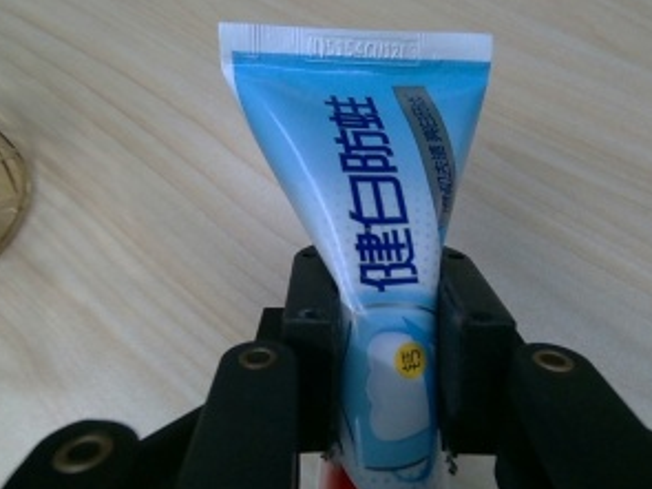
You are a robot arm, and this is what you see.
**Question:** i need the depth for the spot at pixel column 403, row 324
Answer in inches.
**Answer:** 3.2 in

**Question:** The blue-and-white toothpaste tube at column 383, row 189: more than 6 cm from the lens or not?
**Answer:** yes

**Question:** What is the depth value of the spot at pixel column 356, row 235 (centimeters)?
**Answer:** 8.4 cm

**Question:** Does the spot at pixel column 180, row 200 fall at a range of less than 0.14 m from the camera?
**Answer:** no

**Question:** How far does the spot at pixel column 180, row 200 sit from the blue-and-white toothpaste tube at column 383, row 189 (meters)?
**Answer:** 0.116 m

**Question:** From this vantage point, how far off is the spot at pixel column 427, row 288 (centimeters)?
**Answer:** 8.3 cm

